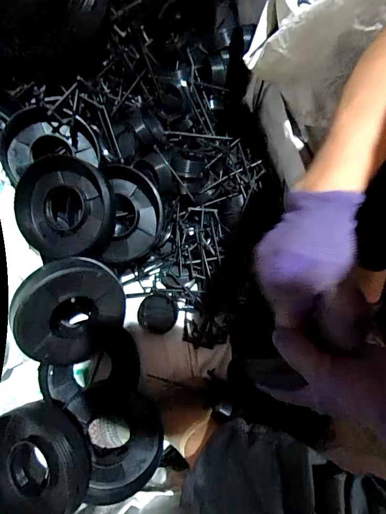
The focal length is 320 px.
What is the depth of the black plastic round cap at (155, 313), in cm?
56.9
